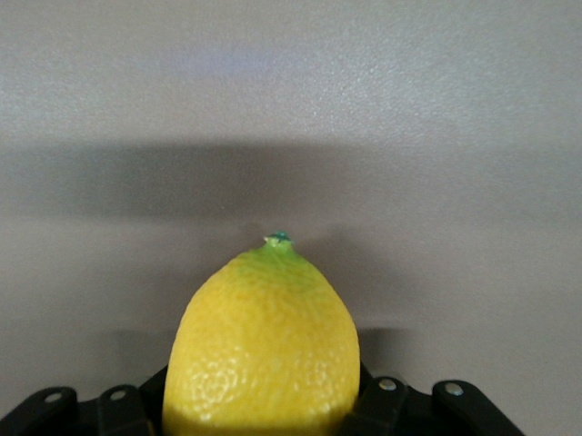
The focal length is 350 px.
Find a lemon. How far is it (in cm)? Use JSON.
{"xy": [264, 363], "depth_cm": 9.4}
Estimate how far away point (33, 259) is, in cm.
14.7
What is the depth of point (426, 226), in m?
0.139
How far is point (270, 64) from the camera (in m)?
0.127
